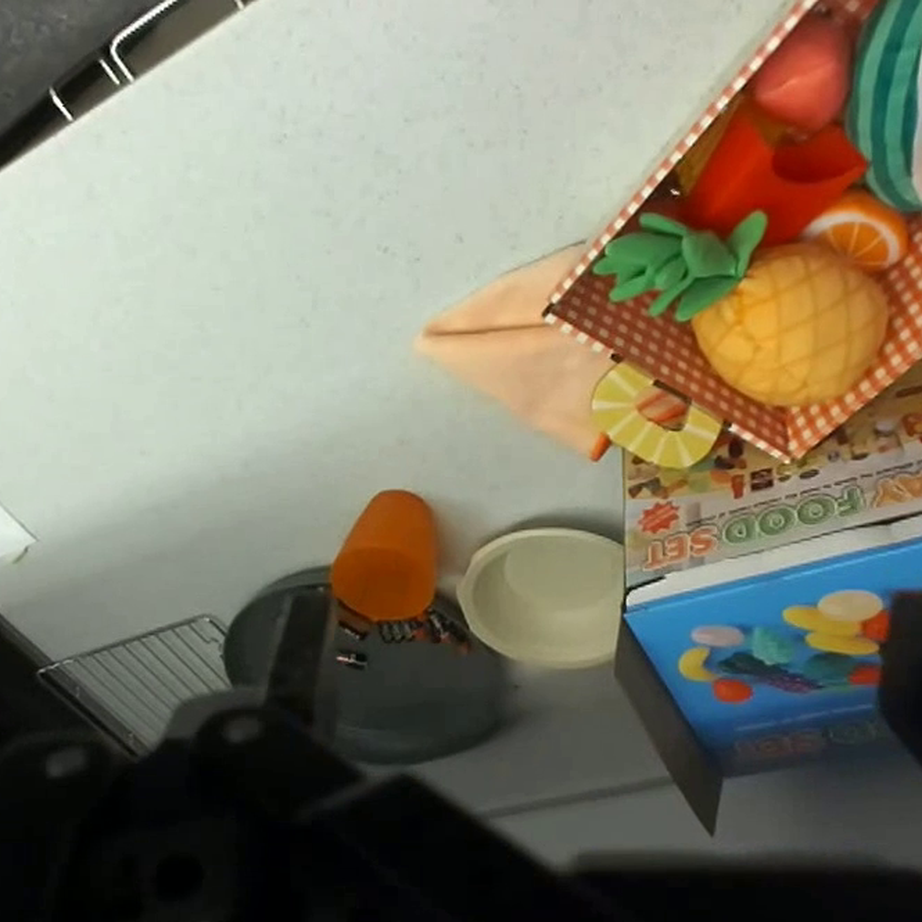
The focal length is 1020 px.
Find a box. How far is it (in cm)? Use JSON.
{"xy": [901, 555], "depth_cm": 53.2}
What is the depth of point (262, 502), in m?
0.84
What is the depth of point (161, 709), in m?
1.05
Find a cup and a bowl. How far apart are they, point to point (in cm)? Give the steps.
Cup: pixel (388, 555), depth ~ 74.4 cm
Bowl: pixel (545, 595), depth ~ 83.9 cm
Difference across the image ~ 13.4 cm
Depth difference = 83.9 - 74.4 = 9.5 cm
Total distance = sqrt(difference across the image**2 + depth difference**2) = sqrt(13.4**2 + 9.5**2) = 16.4 cm
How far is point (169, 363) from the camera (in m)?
0.76
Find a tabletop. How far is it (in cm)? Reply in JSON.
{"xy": [207, 345], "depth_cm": 74.5}
